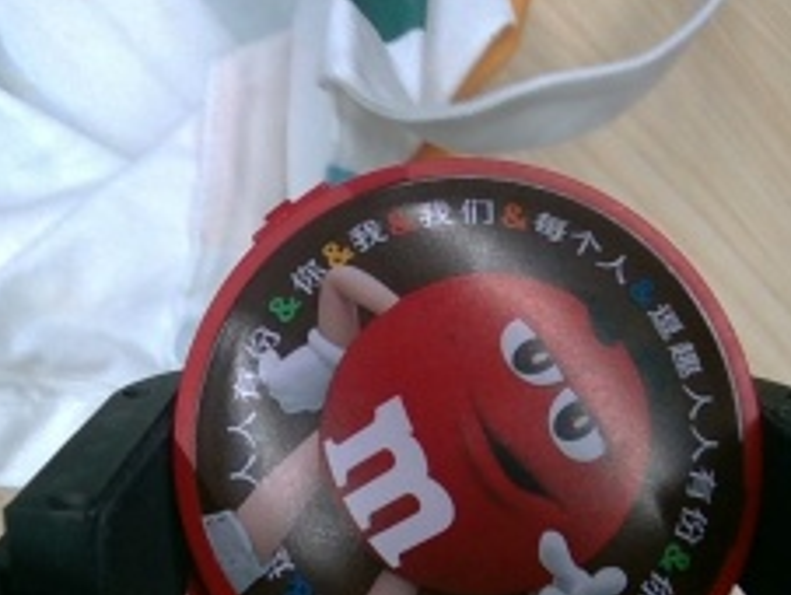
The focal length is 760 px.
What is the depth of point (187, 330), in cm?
22.0
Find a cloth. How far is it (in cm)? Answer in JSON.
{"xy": [5, 134], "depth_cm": 24.5}
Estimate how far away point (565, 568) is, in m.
0.077
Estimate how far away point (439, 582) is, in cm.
7.7
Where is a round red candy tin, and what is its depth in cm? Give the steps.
Position in the image: (470, 449)
Opposite edges: (176, 453), (757, 453)
Apparent size = 757 - 176 = 581 px
Actual size: about 6.0 cm
Distance = focal length * actual size / apparent size = 760 * 6.0 / 581 = 7.8 cm
